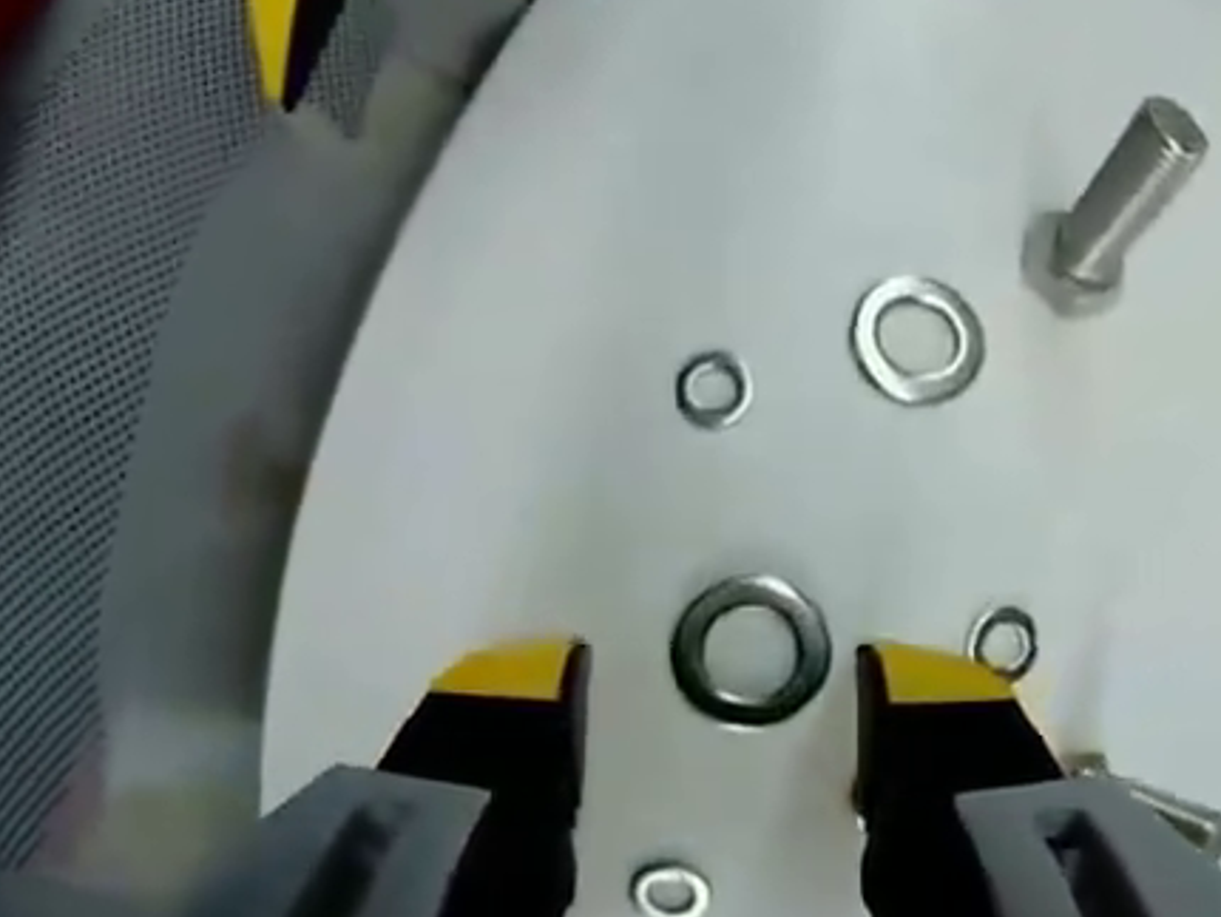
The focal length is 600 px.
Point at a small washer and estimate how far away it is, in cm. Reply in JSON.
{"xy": [711, 364], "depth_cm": 15.2}
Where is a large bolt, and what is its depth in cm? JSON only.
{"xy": [1077, 245], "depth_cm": 13.2}
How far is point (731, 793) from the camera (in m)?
0.115
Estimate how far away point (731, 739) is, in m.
0.120
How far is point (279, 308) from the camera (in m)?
0.172
